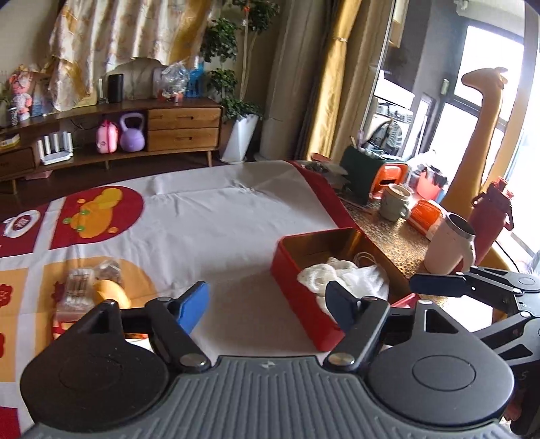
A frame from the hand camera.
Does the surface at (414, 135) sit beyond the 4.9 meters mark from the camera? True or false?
false

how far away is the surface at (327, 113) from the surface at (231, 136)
~0.7 meters

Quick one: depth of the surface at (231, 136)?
~1.7 meters

